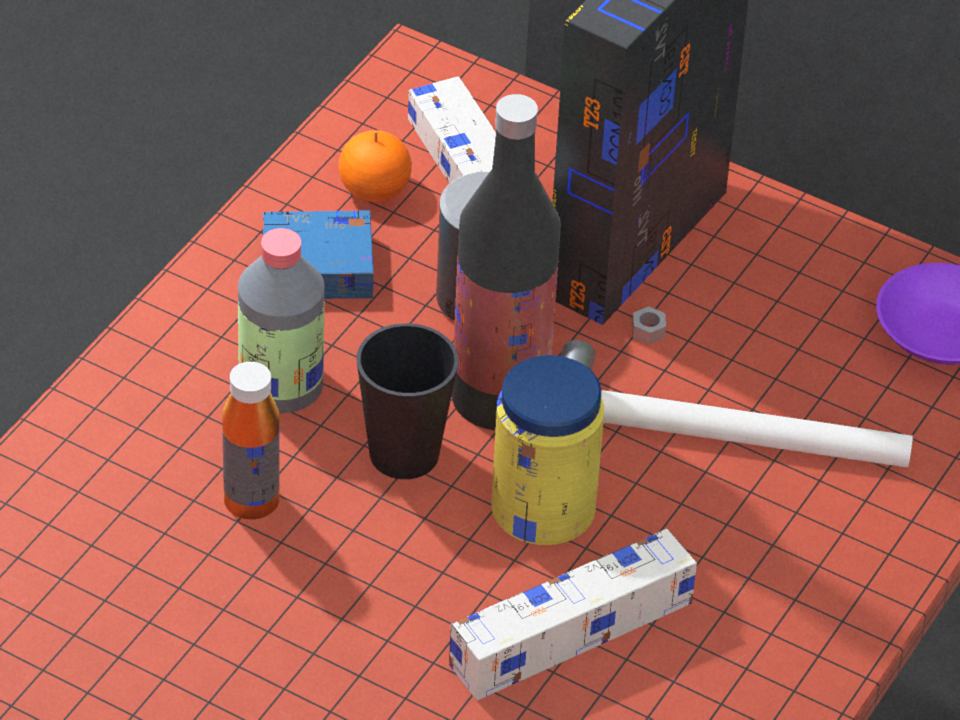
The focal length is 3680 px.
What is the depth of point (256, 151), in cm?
406.7
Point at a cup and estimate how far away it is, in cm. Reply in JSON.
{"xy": [406, 396], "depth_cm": 273.3}
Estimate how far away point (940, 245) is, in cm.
339.0
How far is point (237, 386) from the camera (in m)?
2.692
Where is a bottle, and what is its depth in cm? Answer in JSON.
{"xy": [504, 268], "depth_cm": 272.9}
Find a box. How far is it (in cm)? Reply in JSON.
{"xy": [571, 614], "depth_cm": 266.4}
